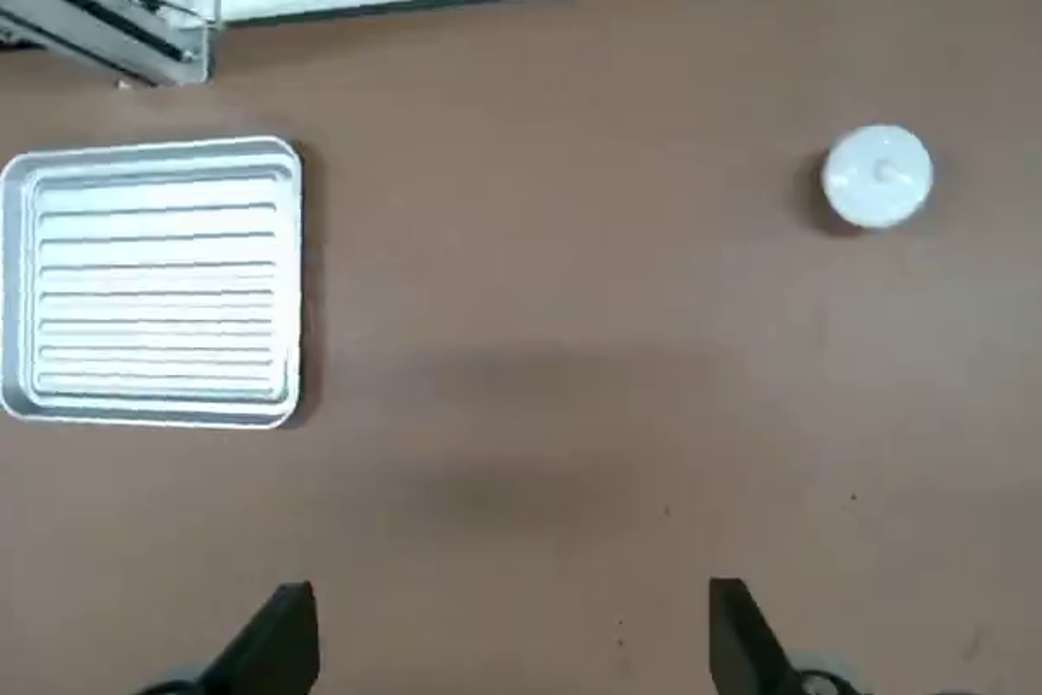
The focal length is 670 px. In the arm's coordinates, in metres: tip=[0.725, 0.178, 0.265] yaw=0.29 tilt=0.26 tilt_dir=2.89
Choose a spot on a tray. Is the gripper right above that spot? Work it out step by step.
Tray: pixel (151, 256)
Where the gripper would land: (639, 447)
Gap right in the image ≈ -0.349 m
Gap up in the image ≈ 0.132 m
Image right, in the arm's axes = (cos(yaw), sin(yaw)) = (cos(0.29), sin(0.29)) = (0.958, 0.286)
Image up, in the arm's axes = (-sin(yaw), cos(yaw)) = (-0.286, 0.958)
Move = gap right · image right + gap up · image up = -0.349 · (0.958, 0.286) + 0.132 · (-0.286, 0.958) = (-0.372, 0.027) m
Goal = tip + move = (0.725, 0.178) + (-0.372, 0.027) = (0.353, 0.205) m
Length of the move = √((-0.372)² + 0.027²) = 0.373 m
Lined up (within 0.02 m)? 0.373 ≥ 0.02, so no
